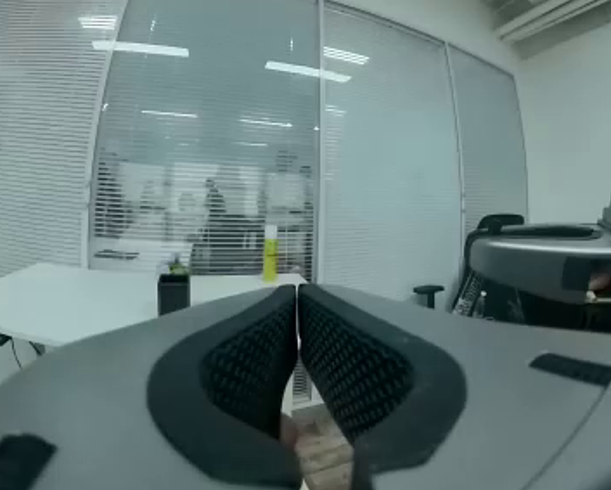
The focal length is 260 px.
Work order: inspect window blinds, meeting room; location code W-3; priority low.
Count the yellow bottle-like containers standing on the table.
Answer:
One
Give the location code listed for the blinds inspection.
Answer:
W-3
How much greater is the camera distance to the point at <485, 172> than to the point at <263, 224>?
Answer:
~54 cm
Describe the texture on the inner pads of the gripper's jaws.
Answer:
A raised, grid-like bumpy texture
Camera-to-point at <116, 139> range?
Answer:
~90 cm
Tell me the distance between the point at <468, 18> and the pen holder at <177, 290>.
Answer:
~286 cm
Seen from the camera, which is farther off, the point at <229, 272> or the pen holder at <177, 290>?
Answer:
The point at <229, 272>
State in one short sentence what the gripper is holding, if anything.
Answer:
The gripper isn't holding anything.
